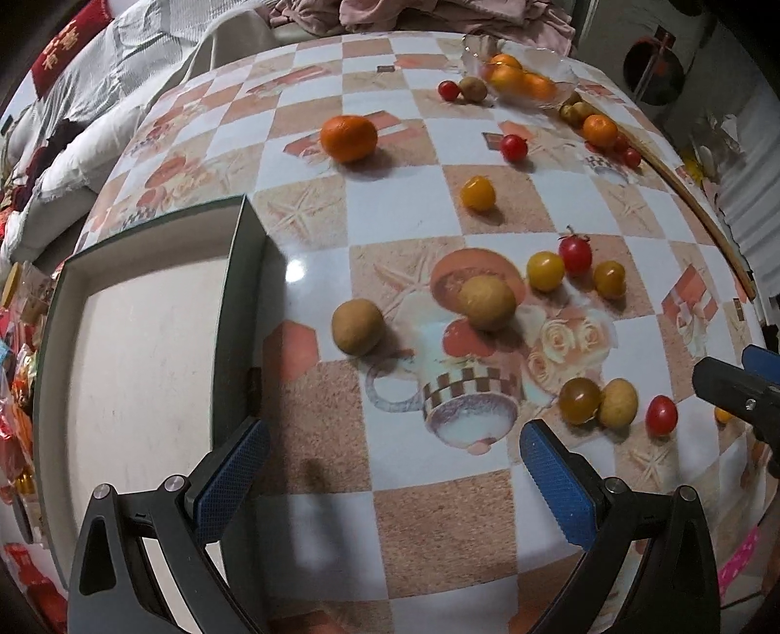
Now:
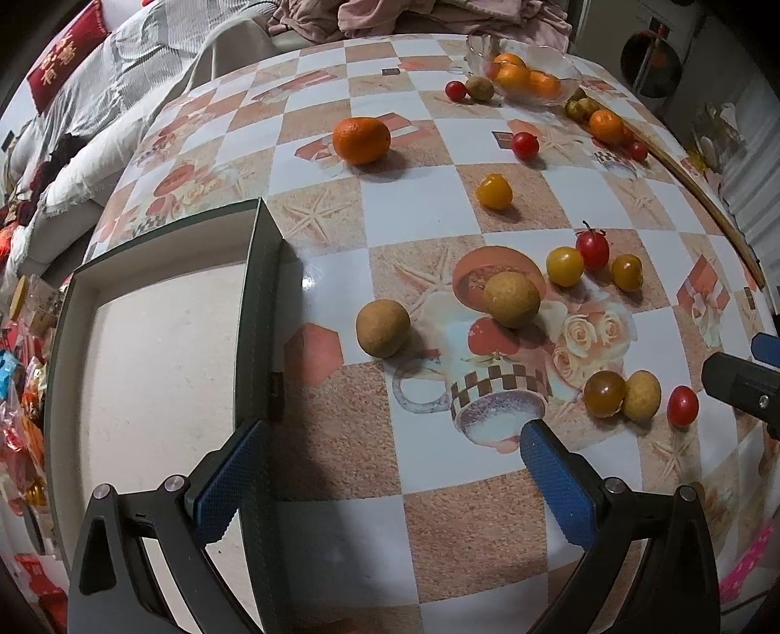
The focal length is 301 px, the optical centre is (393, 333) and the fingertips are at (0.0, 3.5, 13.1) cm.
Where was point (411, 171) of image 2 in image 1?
[397, 170]
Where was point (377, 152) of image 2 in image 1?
[363, 151]
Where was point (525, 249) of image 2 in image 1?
[506, 253]
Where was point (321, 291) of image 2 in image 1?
[302, 289]
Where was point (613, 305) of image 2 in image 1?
[593, 311]
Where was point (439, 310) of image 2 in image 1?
[415, 310]
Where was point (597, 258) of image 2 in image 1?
[579, 263]
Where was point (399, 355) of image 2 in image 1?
[374, 354]
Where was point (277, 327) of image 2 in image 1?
[258, 323]
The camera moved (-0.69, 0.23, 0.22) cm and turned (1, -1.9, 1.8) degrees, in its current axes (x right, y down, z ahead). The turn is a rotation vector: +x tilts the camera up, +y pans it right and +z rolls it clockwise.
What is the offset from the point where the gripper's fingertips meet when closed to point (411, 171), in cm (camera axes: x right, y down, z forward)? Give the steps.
In image 1: (397, 170)
Lens distortion: too large to triangulate
Depth by eye: about 18.2 cm
Right of the camera: about 1.2 cm
Down from the camera: about -10.9 cm
Offset = (right, down, depth) - fingertips = (1.2, -10.9, 18.2) - (0.0, 3.5, 13.1) = (1.2, -14.4, 5.1) cm
Between the fingers? no
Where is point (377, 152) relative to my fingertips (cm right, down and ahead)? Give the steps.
In image 1: (363, 151)
Lens distortion: too large to triangulate
Depth by eye: about 17.2 cm
Right of the camera: about -1.1 cm
Down from the camera: about -11.9 cm
Offset = (right, down, depth) - fingertips = (-1.1, -11.9, 17.2) - (0.0, 3.5, 13.1) = (-1.1, -15.4, 4.1) cm
Between the fingers? no
